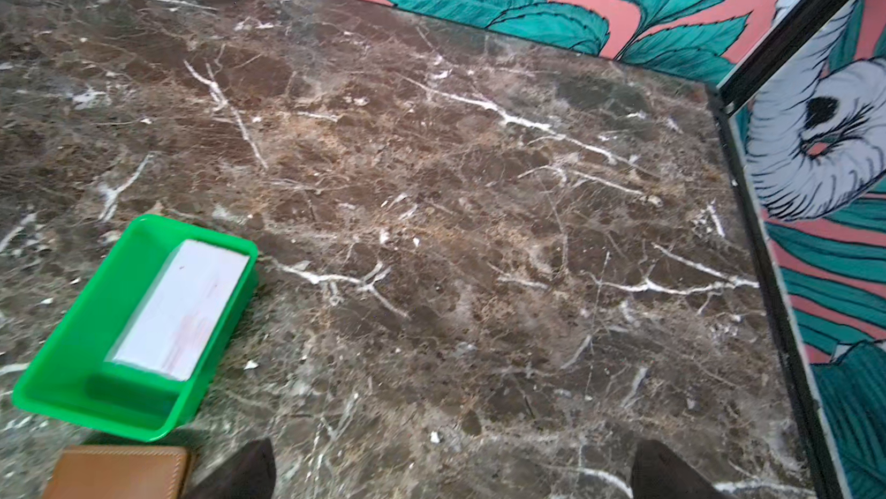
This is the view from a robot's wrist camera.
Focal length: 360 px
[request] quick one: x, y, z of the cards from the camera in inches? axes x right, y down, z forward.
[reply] (-7.2, 1.4, 9.5)
